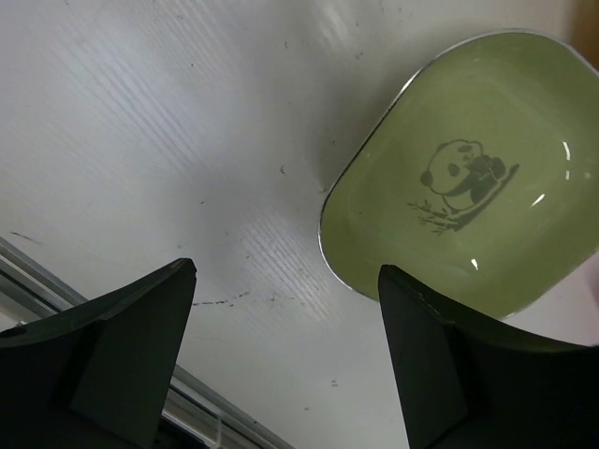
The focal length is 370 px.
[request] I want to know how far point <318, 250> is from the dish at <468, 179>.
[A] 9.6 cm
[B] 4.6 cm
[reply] A
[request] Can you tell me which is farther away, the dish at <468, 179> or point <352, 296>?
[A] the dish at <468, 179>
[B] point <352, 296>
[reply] B
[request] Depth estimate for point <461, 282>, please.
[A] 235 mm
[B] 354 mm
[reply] A
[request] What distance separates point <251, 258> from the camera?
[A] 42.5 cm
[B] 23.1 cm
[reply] B
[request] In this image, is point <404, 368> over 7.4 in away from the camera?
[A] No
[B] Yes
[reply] A
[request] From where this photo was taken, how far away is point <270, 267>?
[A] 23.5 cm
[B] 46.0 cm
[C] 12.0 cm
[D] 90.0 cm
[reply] A
